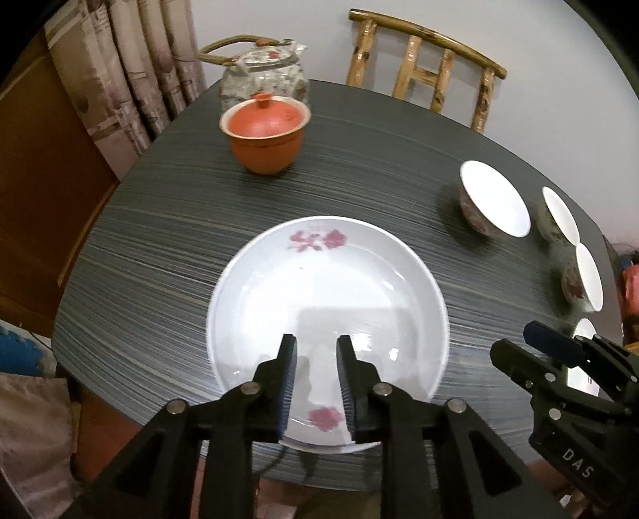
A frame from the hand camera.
- At which pixel can you see a large plate, and how far away, in inches?
- (328, 288), 7.8 in
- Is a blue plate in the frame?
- no
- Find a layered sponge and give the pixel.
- not in this picture
- At what distance from the camera does the spot at (501, 398) appear? Measure in inches.
- 6.9 in
